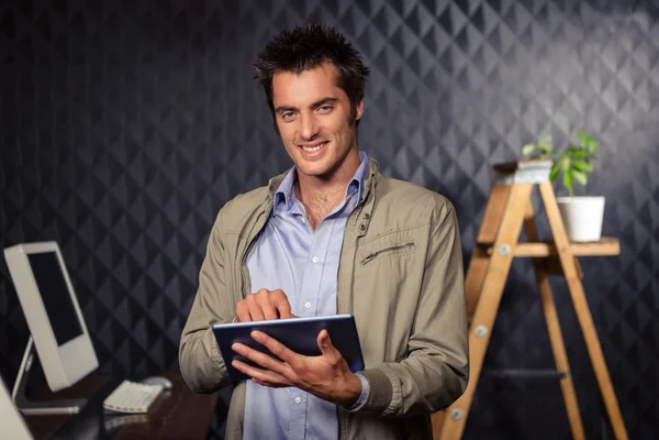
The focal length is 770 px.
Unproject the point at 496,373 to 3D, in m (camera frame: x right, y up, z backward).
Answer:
(0.59, -0.54, -2.69)

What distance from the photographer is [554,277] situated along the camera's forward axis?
3273mm

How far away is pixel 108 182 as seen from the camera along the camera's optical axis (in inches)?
130

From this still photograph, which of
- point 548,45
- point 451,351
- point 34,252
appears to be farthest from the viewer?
point 548,45

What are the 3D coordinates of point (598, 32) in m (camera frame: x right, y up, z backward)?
(1.15, 0.80, -3.28)

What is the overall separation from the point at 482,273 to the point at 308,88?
144 cm

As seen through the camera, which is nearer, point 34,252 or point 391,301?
point 391,301

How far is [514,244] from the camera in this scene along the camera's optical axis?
101 inches

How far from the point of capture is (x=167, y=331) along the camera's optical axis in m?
3.30

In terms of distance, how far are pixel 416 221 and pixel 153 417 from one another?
1.17m

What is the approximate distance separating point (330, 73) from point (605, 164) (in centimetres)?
208

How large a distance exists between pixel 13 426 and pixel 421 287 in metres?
0.76

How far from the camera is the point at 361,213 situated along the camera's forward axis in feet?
5.13

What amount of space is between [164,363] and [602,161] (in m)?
2.07

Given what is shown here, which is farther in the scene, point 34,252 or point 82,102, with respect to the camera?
point 82,102

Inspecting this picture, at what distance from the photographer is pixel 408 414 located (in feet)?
4.57

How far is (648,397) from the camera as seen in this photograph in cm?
327

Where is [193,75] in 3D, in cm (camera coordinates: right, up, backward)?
(-58, 62, -329)

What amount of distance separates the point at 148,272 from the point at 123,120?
2.16 ft

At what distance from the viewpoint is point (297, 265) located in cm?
156

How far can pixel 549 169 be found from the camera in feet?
8.52

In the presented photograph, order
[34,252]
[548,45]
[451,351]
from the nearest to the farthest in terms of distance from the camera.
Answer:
[451,351], [34,252], [548,45]

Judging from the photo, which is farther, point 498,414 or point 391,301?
point 498,414
